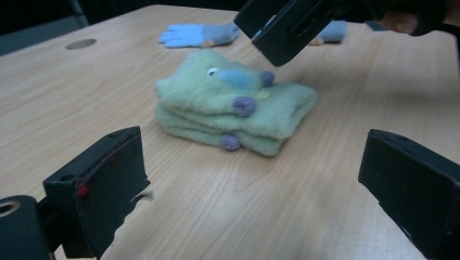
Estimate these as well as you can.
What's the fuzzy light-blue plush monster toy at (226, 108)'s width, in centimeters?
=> The true width of the fuzzy light-blue plush monster toy at (226, 108) is 6.5 centimeters.
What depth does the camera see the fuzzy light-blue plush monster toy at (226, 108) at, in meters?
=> The camera sees the fuzzy light-blue plush monster toy at (226, 108) at a depth of 0.165 meters.
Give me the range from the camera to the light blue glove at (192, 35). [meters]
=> The light blue glove at (192, 35) appears at a camera distance of 0.358 meters.
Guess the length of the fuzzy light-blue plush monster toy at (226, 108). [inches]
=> End to end, the fuzzy light-blue plush monster toy at (226, 108) spans about 4.2 inches.
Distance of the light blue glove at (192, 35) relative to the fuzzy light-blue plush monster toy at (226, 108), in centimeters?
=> Measured point to point, the fuzzy light-blue plush monster toy at (226, 108) and the light blue glove at (192, 35) are 23.9 centimeters apart.
